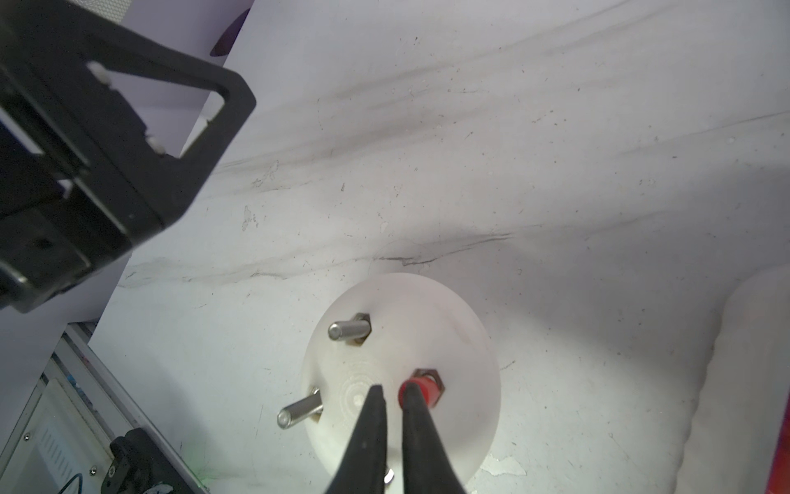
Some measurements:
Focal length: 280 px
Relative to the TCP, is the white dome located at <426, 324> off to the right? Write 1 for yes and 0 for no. 1
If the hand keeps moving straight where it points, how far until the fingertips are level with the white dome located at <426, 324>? Something like 1.6 in.
